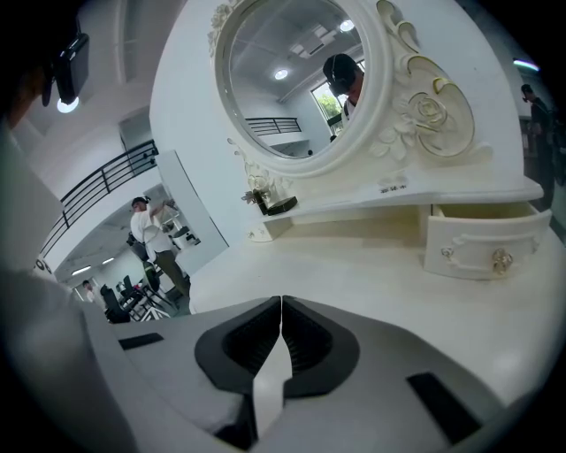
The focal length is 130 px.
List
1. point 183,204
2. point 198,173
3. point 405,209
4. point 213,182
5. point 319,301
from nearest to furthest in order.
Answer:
point 319,301 → point 405,209 → point 213,182 → point 198,173 → point 183,204

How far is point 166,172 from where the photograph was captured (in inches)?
45.73

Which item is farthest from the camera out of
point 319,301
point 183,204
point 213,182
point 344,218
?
point 183,204

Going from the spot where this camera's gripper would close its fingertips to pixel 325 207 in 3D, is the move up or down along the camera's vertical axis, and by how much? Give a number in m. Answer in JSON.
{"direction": "up", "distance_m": 0.093}

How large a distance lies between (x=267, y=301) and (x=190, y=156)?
1336mm

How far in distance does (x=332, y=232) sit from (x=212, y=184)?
36.43 inches

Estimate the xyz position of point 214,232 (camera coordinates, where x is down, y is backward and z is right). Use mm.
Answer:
(39, -1497, -828)

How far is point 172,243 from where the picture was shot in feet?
7.782

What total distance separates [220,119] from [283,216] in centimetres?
47.1

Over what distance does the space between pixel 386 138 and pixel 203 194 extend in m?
1.431

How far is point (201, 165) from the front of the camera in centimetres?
86.0

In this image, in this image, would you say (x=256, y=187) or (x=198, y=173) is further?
(x=198, y=173)

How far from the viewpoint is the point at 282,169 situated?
374 mm

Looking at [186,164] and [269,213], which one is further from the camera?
[186,164]

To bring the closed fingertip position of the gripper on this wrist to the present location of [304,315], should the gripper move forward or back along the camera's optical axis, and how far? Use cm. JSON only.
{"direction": "back", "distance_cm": 3.0}

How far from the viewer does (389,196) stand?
0.133 metres

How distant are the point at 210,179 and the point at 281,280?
3.092ft

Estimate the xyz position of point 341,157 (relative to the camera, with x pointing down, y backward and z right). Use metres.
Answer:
(-0.153, -0.247, 0.124)

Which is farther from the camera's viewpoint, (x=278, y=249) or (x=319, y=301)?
(x=278, y=249)

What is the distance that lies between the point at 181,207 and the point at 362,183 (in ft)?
5.488

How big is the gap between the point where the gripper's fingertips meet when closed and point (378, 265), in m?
0.164

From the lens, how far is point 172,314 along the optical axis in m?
1.588

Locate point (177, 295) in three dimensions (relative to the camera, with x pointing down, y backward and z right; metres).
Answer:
(1.238, -1.943, -1.981)

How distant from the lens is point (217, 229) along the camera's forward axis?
4.968 ft

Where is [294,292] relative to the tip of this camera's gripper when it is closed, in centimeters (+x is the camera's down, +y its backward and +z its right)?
(5.3, -10.2, 2.7)

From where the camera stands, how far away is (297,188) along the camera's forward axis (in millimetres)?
397

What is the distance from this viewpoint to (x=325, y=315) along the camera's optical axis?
73mm
